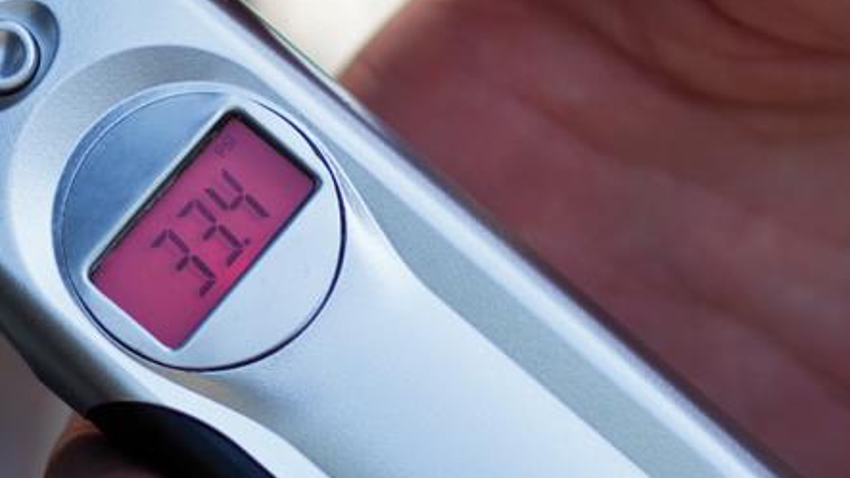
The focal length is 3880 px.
point column 739, row 50 vs the digital tire gauge at column 277, row 313 depth delta (centimetres)	7.5
the digital number readout at column 202, row 231 depth from viewpoint (centimetres)	37.2
distance from camera to point column 359, row 329 (centimetres)	36.7
